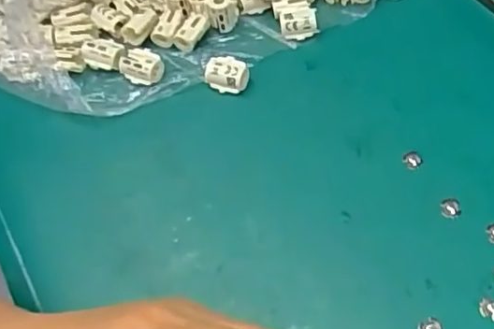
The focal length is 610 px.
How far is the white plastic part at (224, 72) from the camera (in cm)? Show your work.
Edges: (204, 75), (249, 75)
True size ~ 2.6 cm
Size in pixels = 249 - 204 = 45 px
Distance from the camera = focal length * true size / size in pixels = 610 * 2.6 / 45 = 35.2 cm
